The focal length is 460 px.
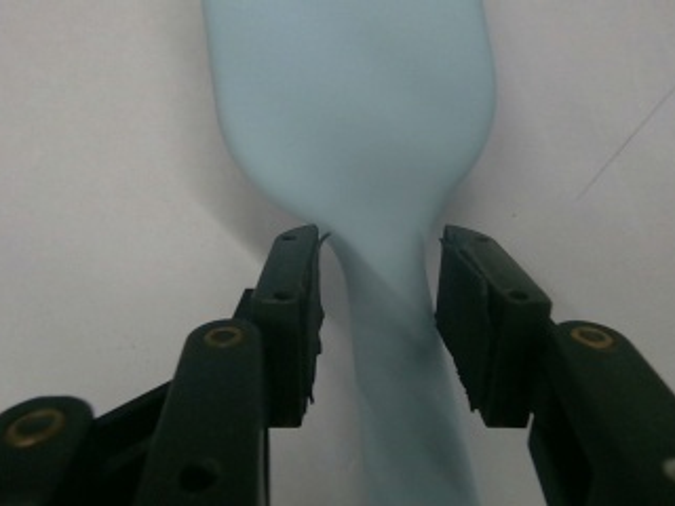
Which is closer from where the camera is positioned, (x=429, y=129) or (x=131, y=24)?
(x=429, y=129)

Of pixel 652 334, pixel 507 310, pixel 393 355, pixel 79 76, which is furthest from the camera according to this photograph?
pixel 79 76

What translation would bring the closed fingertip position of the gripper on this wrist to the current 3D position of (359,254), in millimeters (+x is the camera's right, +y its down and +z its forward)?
(-5, -6, -2)

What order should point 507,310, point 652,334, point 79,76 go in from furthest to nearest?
1. point 79,76
2. point 652,334
3. point 507,310

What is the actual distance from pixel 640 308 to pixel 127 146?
0.17 metres

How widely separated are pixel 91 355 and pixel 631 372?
142 millimetres

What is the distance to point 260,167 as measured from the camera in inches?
4.33

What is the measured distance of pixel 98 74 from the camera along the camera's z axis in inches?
6.19

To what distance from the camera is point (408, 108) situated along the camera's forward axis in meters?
0.11

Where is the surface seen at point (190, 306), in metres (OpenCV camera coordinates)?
(-0.045, 0.017, 0.142)

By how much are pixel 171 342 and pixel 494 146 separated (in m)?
0.12

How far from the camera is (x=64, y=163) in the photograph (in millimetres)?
153

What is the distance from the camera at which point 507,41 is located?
0.15 m

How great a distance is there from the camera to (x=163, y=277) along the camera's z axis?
0.473 ft

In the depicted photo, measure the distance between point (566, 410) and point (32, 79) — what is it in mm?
186

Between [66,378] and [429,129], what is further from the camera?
[66,378]

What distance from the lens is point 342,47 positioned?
0.10 m

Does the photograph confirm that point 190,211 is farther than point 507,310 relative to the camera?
Yes

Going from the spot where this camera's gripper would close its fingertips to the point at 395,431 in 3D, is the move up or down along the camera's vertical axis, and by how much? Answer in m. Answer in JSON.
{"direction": "down", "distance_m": 0.035}

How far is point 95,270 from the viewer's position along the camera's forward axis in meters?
0.15

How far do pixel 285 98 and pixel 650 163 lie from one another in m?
0.11

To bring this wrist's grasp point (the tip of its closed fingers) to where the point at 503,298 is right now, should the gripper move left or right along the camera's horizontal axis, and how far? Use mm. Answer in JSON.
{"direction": "right", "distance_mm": 17}

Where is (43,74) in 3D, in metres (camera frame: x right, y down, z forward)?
(-0.102, -0.062, 0.159)

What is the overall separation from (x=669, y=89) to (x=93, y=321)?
0.641 feet

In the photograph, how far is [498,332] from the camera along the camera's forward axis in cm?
7.5

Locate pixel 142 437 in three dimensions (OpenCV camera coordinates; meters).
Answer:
(-0.028, 0.026, 0.065)

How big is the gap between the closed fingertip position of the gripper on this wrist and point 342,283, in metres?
0.02
